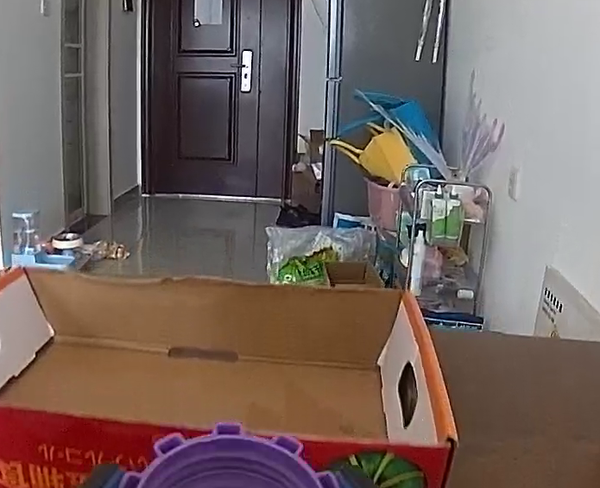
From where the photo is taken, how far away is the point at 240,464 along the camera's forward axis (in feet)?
0.46

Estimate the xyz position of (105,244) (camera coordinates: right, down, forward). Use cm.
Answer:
(-109.9, -1.2, 354.8)

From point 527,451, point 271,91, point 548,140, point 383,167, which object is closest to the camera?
point 527,451

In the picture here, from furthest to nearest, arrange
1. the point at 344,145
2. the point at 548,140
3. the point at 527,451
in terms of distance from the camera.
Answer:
the point at 344,145 > the point at 548,140 > the point at 527,451

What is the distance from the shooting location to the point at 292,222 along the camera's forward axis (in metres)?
3.90

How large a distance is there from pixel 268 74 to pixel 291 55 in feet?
0.71

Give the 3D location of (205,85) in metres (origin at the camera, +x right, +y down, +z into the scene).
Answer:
(-0.671, -1.176, 4.628)

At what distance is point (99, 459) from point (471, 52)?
2.41 metres

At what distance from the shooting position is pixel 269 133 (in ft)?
15.44

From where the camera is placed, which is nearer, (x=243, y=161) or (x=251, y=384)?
(x=251, y=384)

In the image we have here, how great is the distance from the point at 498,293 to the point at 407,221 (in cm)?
49.2

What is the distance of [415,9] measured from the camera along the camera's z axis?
2.84 metres

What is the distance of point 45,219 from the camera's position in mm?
3249

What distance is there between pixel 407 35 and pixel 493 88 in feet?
3.02

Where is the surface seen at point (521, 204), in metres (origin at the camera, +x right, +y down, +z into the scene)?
(0.620, -0.122, 1.727)

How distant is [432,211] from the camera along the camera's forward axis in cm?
190.6

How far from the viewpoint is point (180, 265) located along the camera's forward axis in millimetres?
3268

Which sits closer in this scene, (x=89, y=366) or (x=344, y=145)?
(x=89, y=366)

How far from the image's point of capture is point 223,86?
462.4 cm

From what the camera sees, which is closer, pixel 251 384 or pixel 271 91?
pixel 251 384

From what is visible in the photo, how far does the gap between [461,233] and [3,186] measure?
2024mm

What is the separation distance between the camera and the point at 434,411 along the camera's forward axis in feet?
1.08

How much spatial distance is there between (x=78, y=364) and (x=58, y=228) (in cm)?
319.2
